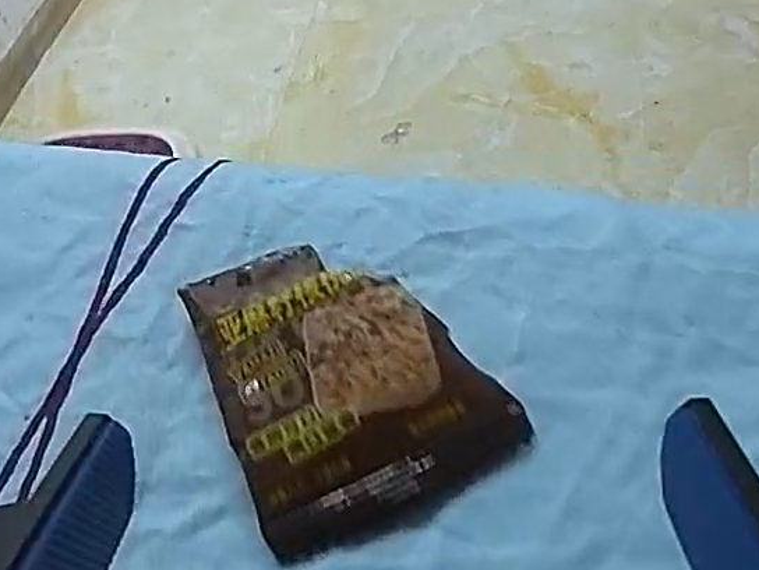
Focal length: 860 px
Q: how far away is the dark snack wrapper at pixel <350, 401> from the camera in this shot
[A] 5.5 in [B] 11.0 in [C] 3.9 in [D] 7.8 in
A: A
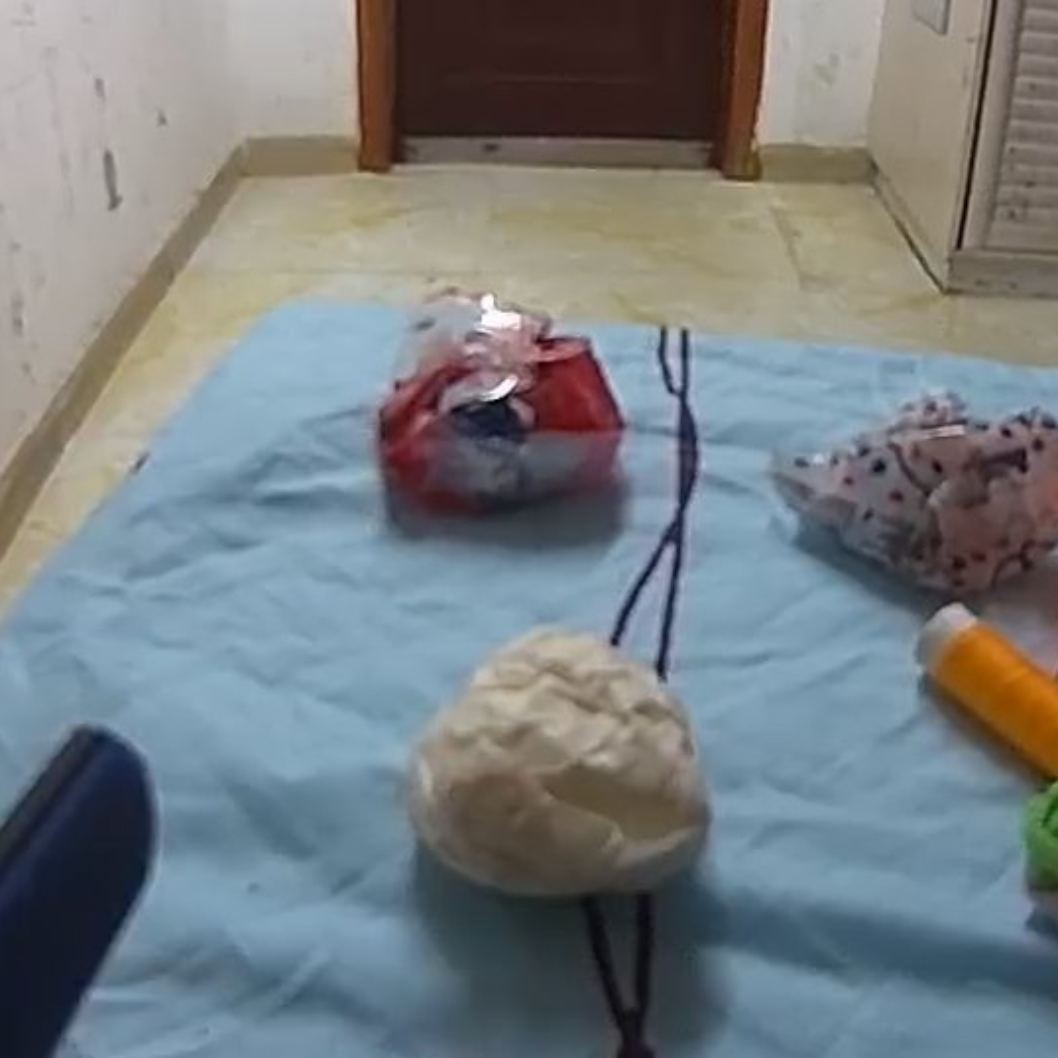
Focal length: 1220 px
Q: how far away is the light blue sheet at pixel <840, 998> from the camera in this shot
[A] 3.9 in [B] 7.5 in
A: B
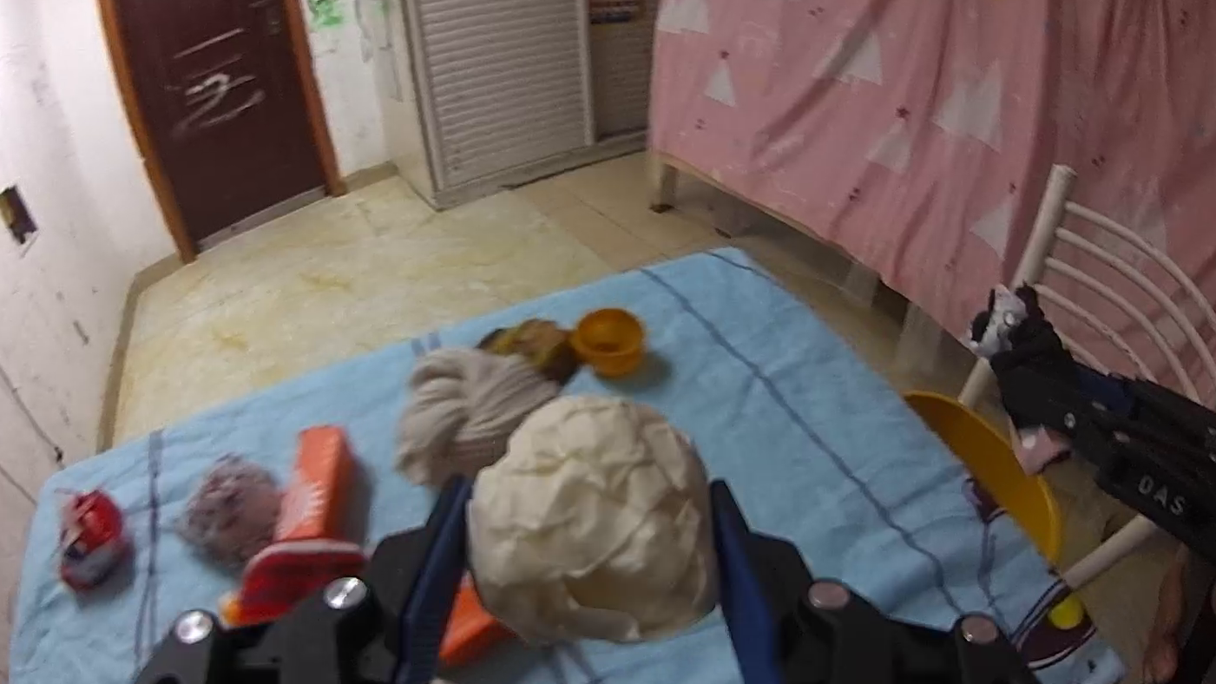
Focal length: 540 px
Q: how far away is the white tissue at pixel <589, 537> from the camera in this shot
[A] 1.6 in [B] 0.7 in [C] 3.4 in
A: C
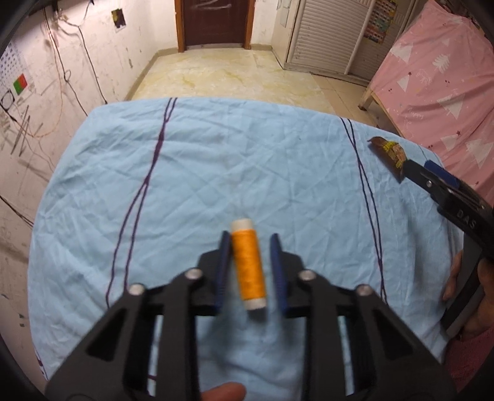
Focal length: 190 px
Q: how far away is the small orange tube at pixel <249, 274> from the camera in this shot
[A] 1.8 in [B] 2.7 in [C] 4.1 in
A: C
